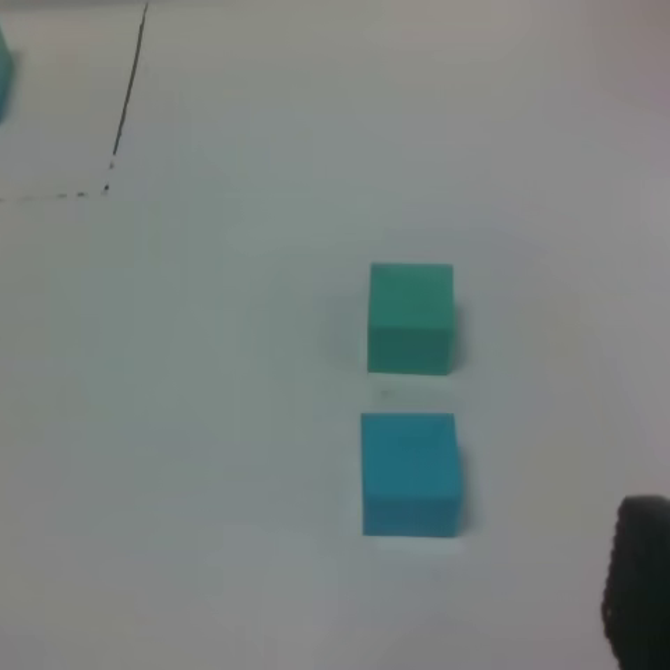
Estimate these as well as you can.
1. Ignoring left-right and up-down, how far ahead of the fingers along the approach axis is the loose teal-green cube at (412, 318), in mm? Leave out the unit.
272
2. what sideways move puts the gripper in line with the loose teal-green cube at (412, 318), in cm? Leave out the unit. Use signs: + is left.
-9.4
